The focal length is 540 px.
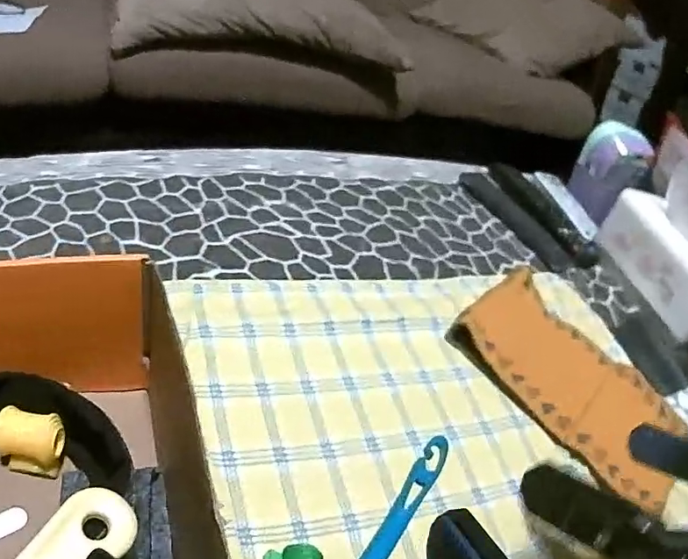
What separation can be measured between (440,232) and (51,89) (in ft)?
2.29

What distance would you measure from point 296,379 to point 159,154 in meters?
0.30

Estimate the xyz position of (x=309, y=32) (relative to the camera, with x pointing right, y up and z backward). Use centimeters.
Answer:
(-3.8, 43.7, -89.2)

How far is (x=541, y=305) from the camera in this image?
0.46m

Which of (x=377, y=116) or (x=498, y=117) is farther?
(x=498, y=117)

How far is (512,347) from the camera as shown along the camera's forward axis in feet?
1.33

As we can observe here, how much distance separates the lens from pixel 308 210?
0.50 metres

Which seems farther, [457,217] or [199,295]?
[457,217]

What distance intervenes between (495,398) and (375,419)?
0.10 m

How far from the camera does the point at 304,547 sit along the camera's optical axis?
0.23 m

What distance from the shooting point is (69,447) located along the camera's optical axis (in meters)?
0.24

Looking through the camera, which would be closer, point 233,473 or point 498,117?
point 233,473

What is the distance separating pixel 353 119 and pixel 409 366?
0.80 meters

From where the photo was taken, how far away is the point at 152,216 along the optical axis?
43.1cm

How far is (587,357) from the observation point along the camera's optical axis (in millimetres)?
427

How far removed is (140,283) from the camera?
0.813 ft

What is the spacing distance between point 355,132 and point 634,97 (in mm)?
1414

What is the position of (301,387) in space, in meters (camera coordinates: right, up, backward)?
(-0.026, -0.067, -0.333)

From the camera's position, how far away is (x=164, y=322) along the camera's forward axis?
0.746 feet

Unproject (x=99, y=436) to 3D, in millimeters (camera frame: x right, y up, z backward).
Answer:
(-107, -69, -214)

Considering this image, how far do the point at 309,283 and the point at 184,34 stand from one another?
63.9 centimetres

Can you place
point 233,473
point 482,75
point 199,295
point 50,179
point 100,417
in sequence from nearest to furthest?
1. point 100,417
2. point 233,473
3. point 199,295
4. point 50,179
5. point 482,75

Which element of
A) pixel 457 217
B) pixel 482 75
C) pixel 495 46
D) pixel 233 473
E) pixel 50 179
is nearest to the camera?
pixel 233 473
